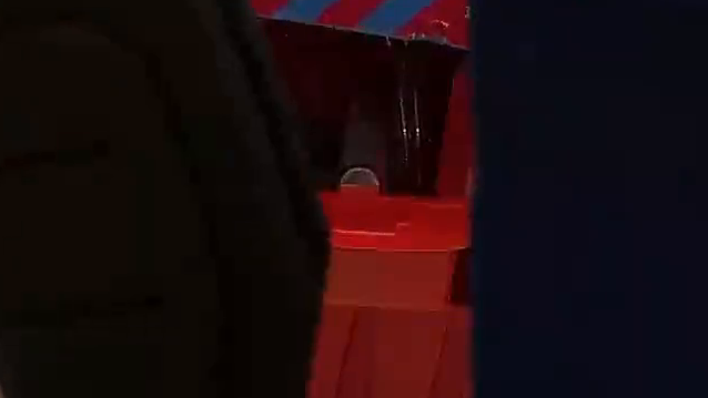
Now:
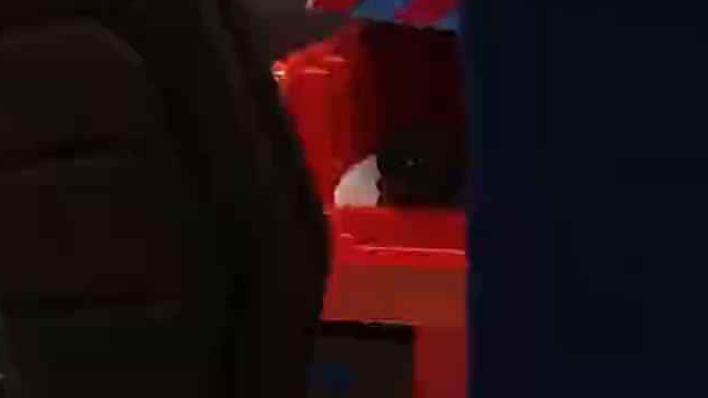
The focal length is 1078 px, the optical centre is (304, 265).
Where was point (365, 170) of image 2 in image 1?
hidden
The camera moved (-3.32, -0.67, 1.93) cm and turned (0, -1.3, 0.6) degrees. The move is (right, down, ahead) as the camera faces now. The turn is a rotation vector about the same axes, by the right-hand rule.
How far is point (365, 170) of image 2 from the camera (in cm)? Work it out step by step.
Same point in image 1: hidden, so can't triangulate
Depth ≈ 29.9 cm
